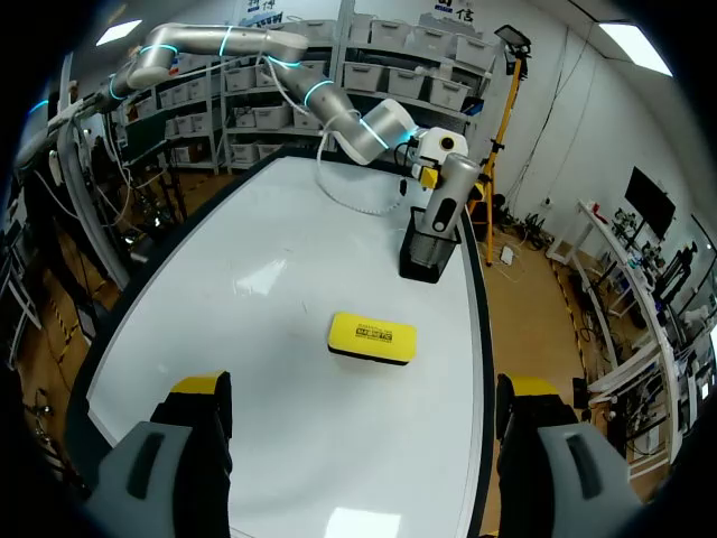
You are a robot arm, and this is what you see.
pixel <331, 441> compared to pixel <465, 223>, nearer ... pixel <331, 441>
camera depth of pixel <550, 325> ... 136 cm
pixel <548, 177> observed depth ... 183 cm
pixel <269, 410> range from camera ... 23 cm
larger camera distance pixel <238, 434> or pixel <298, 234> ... pixel <298, 234>
